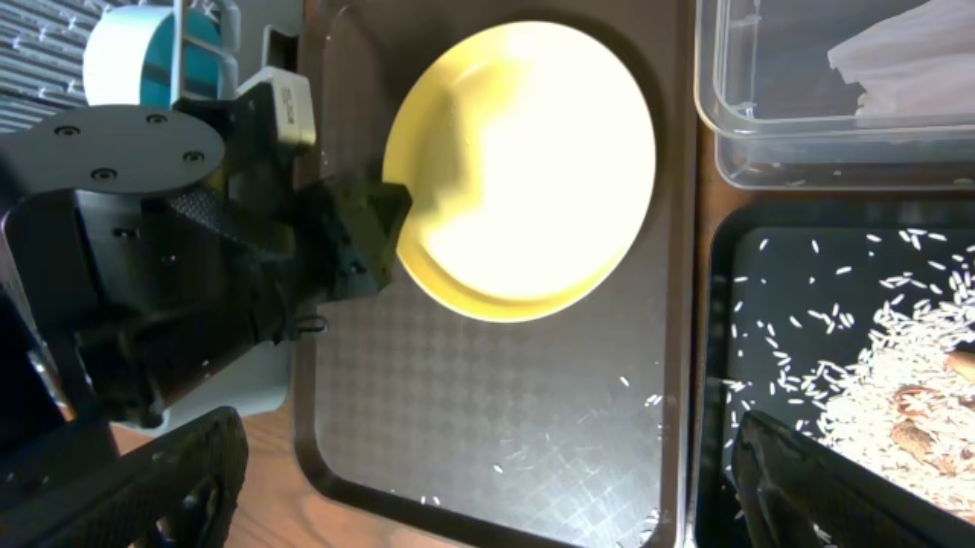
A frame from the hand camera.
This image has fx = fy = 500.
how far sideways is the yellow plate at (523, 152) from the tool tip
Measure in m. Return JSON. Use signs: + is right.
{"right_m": 0.024}
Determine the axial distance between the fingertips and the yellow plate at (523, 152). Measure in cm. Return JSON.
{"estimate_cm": 25.3}
